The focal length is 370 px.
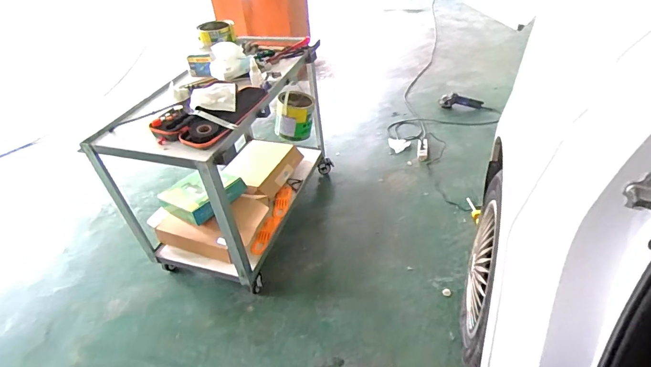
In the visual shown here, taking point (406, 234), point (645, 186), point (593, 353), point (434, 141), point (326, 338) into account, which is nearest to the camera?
point (645, 186)

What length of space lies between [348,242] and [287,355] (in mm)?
636

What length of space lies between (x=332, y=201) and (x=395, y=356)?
0.89 meters

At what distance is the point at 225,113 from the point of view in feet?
4.18

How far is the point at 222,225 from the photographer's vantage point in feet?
4.04

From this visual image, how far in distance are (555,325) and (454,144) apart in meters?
1.55

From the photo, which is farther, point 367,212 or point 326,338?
point 367,212

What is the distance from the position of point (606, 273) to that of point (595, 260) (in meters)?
0.03

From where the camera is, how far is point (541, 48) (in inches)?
45.97

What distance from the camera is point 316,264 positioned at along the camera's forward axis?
1714 millimetres

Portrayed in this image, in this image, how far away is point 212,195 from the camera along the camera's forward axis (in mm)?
1180

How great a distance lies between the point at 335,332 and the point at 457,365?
17.53 inches

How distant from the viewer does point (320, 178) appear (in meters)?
2.10

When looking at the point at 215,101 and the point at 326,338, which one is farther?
the point at 326,338

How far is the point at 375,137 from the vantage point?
7.785 ft

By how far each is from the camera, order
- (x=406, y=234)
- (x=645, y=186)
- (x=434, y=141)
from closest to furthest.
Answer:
(x=645, y=186), (x=406, y=234), (x=434, y=141)

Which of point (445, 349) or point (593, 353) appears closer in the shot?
point (593, 353)

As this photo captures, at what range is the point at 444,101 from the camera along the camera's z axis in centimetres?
252.2

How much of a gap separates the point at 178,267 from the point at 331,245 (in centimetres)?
71.2

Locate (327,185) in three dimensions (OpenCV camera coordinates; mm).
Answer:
(12, 12, 2072)

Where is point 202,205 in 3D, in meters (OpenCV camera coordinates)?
(-0.502, 0.089, 1.522)

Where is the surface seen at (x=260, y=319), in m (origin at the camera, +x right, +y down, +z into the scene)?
(-0.260, 0.548, 1.500)

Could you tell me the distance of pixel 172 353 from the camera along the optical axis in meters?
1.40
